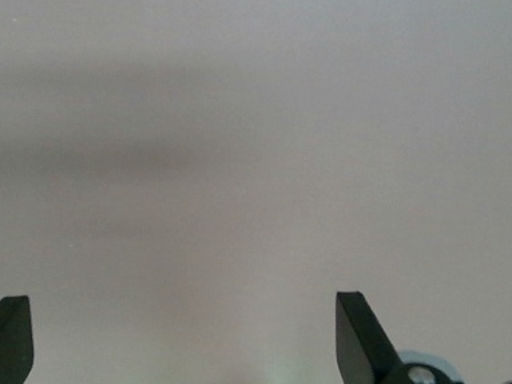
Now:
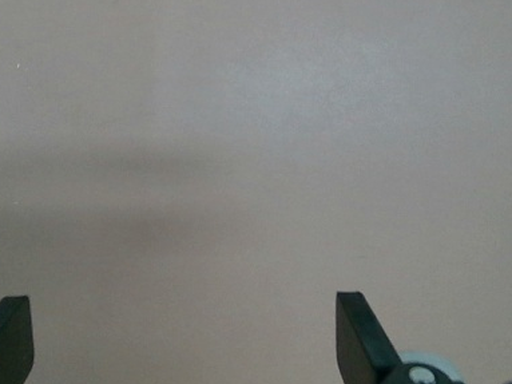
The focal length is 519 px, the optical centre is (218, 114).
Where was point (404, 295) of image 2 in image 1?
[390, 96]
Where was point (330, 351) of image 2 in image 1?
[319, 149]
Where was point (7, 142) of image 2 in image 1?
out of view
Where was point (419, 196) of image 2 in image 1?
out of view
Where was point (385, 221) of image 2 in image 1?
[374, 26]
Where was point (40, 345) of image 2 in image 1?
[51, 152]
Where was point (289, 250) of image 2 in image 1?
[280, 57]
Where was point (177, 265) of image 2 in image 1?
[173, 74]
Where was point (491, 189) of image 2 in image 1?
out of view
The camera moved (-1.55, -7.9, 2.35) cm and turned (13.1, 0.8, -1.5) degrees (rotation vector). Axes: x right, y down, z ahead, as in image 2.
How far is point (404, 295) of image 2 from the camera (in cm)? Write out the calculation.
Same point in image 1: (390, 96)
Lens distortion: small
Without the rotation = (390, 96) rotated by (-13.1, -0.8, 1.5) degrees = (384, 220)
Disparity in y = 220 - 295 = -75 px
Pixels from centre = 220 - 114 = 106 px
Depth = (focal length * move down - pixels from centre * move ahead) / disparity = (519 * (-7.9) - 106 * 2.35) / (-75) = (-4100.1 - 249.1) / (-75) = -4349.2 / (-75) = 58.0 cm
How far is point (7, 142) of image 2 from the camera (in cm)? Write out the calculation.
Same point in image 1: out of view, so can't triangulate
Estimated depth ~ 58.6 cm
